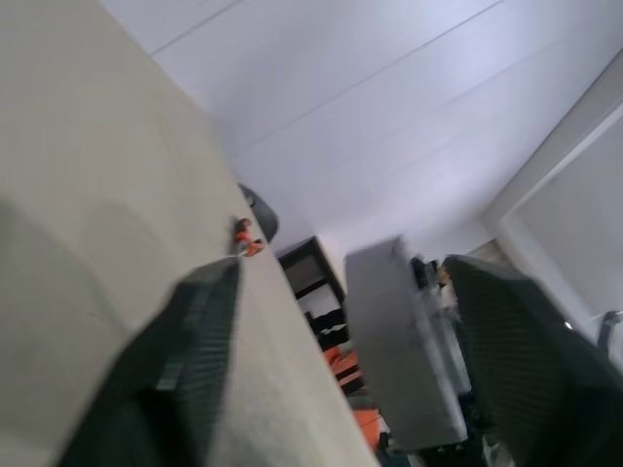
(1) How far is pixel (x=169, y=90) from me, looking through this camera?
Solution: approx. 0.667 m
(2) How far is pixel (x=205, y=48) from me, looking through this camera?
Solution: approx. 0.707 m
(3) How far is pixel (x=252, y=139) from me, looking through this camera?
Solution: approx. 0.980 m
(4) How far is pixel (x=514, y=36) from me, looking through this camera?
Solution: approx. 1.008 m
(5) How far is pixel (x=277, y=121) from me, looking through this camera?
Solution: approx. 0.958 m
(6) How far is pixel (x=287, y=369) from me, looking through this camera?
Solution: approx. 0.474 m
